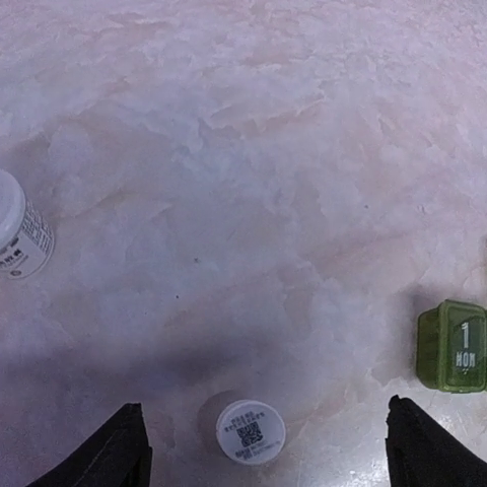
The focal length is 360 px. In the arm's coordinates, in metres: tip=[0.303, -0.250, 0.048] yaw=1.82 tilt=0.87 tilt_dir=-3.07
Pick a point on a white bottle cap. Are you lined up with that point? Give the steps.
White bottle cap: pixel (252, 431)
Spot straight below the gripper: (248, 412)
Error right in the picture: about 0.001 m
Error up in the picture: about -0.008 m
Picture right, in the arm's axes = (cos(yaw), sin(yaw)) = (cos(1.82), sin(1.82)) = (-0.247, 0.969)
Picture up, in the arm's axes = (-sin(yaw), cos(yaw)) = (-0.969, -0.247)
Move = error right * picture right + error up * picture up = 0.001 * (-0.247, 0.969) + (-0.008) * (-0.969, -0.247) = (0.008, 0.003) m
Goal = tip + move = (0.303, -0.250) + (0.008, 0.003) = (0.311, -0.247) m
Length of the move = sqrt(0.008^2 + 0.003^2) = 0.009 m
Lined up (within 0.02 m)? 0.009 < 0.02, so yes
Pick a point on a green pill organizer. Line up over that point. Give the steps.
Green pill organizer: pixel (475, 349)
Spot straight below the gripper: (248, 412)
Error right in the picture: about 0.098 m
Error up in the picture: about 0.017 m
Picture right, in the arm's axes = (cos(yaw), sin(yaw)) = (cos(1.82), sin(1.82)) = (-0.247, 0.969)
Picture up, in the arm's axes = (-sin(yaw), cos(yaw)) = (-0.969, -0.247)
Move = error right * picture right + error up * picture up = 0.098 * (-0.247, 0.969) + 0.017 * (-0.969, -0.247) = (-0.041, 0.091) m
Goal = tip + move = (0.303, -0.250) + (-0.041, 0.091) = (0.262, -0.159) m
Length of the move = sqrt((-0.041)^2 + 0.091^2) = 0.100 m
Lined up before the move (within 0.02 m)? 0.100 >= 0.02, so no
